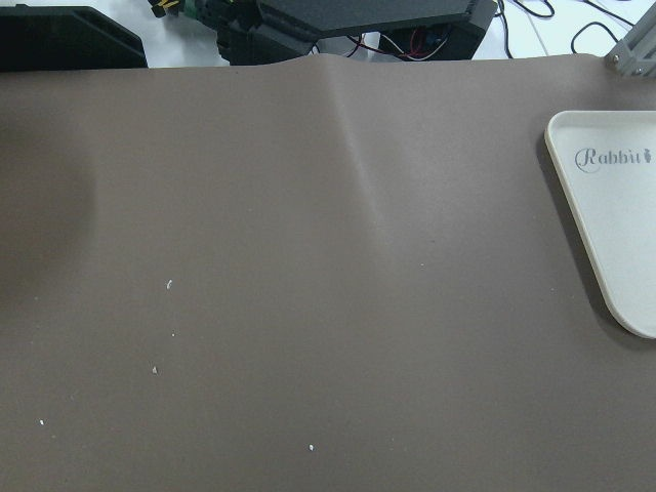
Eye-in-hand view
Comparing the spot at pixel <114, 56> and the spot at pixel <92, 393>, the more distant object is the spot at pixel <114, 56>.
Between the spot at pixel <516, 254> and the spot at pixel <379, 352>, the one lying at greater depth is the spot at pixel <516, 254>.
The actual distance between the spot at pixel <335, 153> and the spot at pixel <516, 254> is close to seventeen centimetres.
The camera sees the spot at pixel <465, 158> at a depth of forty-three centimetres.
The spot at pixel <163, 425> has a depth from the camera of thirty centimetres.
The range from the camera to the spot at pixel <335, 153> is forty-one centimetres.
